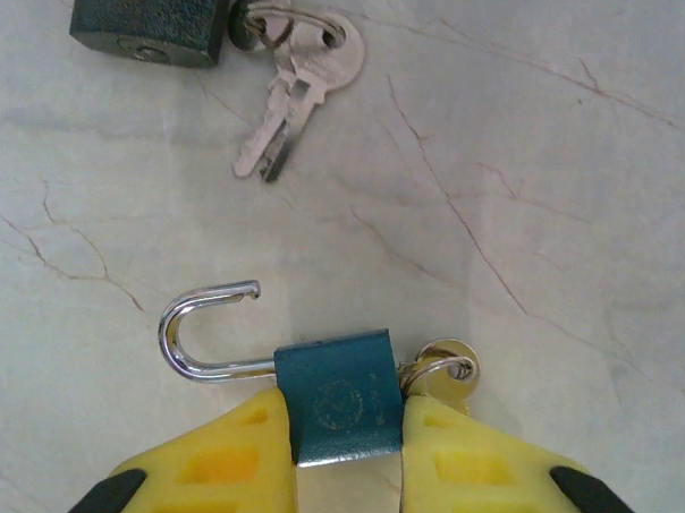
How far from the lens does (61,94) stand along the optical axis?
10.6 centimetres

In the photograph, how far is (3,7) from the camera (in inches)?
4.20

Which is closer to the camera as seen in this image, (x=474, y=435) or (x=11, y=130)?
(x=474, y=435)

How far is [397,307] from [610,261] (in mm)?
47

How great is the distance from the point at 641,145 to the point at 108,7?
0.386ft

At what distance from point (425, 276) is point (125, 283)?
7.0 cm

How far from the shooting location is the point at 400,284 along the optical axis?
0.329 ft

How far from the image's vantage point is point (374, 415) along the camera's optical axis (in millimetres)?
85

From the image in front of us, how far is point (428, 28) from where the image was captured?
0.326ft

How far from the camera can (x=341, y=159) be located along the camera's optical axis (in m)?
0.10

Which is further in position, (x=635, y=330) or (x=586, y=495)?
(x=635, y=330)

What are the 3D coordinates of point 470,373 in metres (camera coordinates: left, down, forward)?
(-0.028, 0.025, 0.097)

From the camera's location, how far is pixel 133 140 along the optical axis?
10.5 centimetres

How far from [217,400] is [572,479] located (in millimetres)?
74

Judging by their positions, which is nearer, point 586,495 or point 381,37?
point 586,495

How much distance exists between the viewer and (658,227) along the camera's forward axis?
96 millimetres

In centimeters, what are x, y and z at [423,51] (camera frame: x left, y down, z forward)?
(-1.8, -4.6, 9.9)

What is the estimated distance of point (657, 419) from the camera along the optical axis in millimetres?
96

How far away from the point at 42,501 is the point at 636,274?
0.485 feet

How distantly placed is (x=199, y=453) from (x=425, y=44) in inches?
3.66

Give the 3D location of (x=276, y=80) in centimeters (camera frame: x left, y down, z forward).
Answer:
(1.5, -4.0, 10.1)
